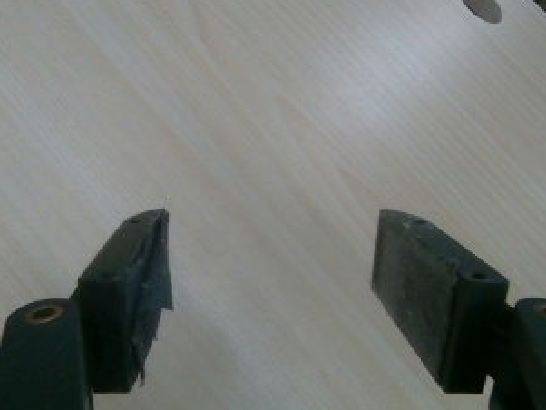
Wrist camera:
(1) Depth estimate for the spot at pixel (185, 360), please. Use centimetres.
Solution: Approximately 15.3 centimetres.
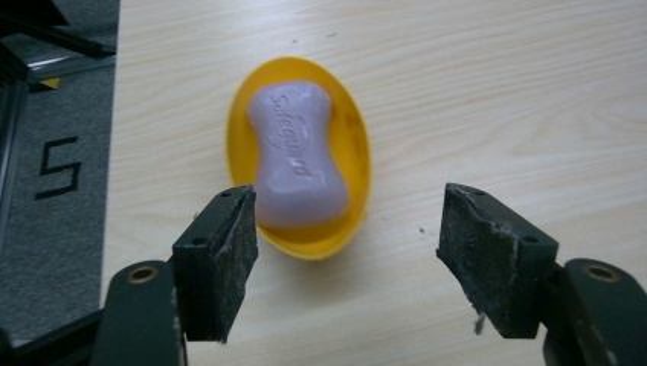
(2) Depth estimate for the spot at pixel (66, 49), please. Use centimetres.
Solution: Approximately 113.2 centimetres.
